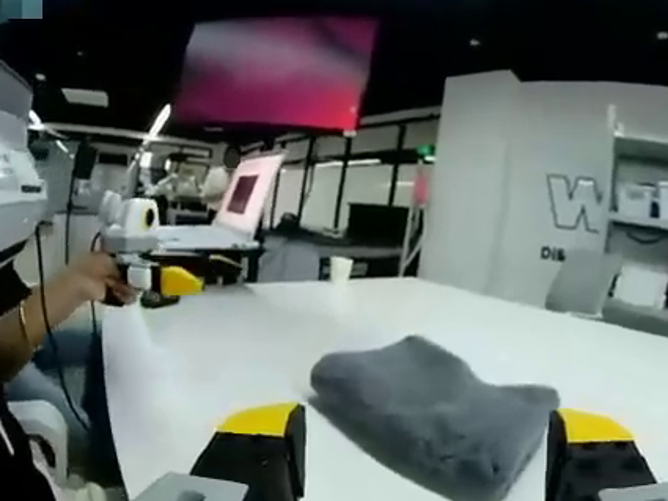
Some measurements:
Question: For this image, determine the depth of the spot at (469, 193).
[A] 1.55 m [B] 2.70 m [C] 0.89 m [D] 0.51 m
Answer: [B]

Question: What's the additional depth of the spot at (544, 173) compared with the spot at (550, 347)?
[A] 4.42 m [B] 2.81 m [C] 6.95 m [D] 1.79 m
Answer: [D]

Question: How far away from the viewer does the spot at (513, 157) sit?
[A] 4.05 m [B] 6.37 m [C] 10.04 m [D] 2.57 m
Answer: [D]

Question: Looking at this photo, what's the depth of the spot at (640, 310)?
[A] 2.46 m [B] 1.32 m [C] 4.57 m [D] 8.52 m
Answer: [B]

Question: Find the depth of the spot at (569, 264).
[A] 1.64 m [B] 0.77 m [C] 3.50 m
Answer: [A]

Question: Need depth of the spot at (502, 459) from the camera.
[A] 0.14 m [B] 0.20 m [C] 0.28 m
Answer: [B]

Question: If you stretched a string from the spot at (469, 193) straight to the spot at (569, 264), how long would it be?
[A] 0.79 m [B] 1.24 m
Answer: [B]

